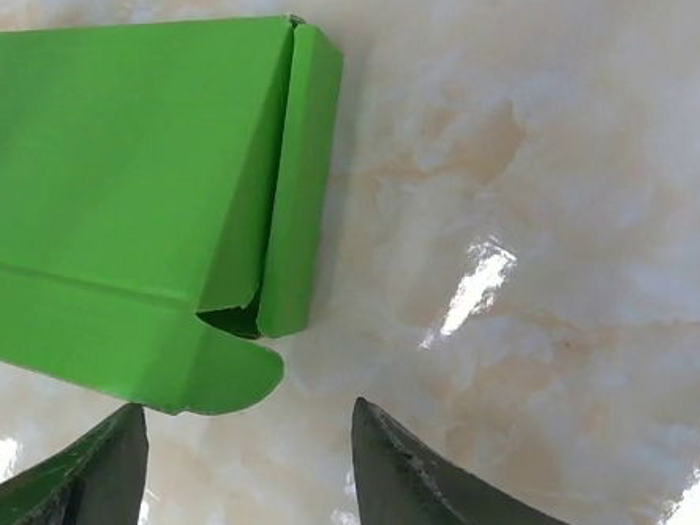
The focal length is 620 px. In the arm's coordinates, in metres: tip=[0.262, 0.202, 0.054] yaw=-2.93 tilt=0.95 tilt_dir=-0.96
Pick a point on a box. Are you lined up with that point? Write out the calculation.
Box: pixel (114, 201)
Spot straight below the gripper: (320, 397)
Offset right in the image: about -0.040 m
Offset up in the image: about 0.055 m
Image right, in the arm's axes = (cos(yaw), sin(yaw)) = (cos(-2.93), sin(-2.93)) = (-0.978, -0.210)
Image up, in the arm's axes = (-sin(yaw), cos(yaw)) = (0.210, -0.978)
Move = offset right * image right + offset up * image up = -0.040 * (-0.978, -0.210) + 0.055 * (0.210, -0.978) = (0.051, -0.045) m
Goal = tip + move = (0.262, 0.202) + (0.051, -0.045) = (0.313, 0.157) m
Length of the move = sqrt(0.051^2 + (-0.045)^2) = 0.068 m
Lined up (within 0.02 m)? 0.068 >= 0.02, so no
